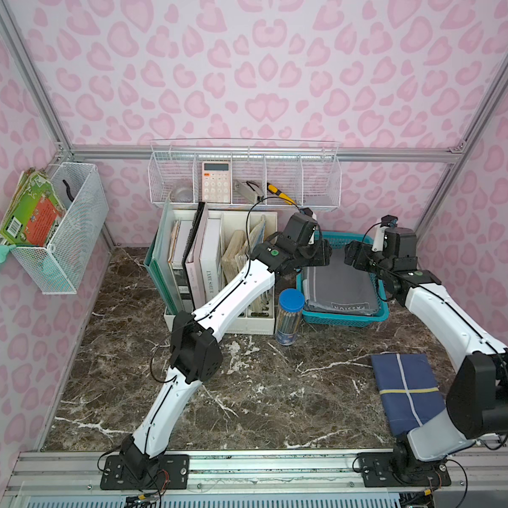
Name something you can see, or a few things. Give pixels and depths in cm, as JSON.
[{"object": "pink calculator", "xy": [216, 175], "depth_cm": 96.5}, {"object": "grey stapler", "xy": [249, 190], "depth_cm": 100.9}, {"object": "green red booklet", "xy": [34, 210], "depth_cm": 74.5}, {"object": "clear dome in shelf", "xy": [184, 194], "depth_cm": 99.9}, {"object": "green folder", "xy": [161, 263], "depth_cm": 77.6}]
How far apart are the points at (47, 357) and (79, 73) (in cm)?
77.2
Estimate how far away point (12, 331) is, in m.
0.765
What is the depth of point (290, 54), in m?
0.798
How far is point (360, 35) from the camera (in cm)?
77.2
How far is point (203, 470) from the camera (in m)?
0.761
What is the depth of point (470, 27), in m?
0.751
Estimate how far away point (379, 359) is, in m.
0.929
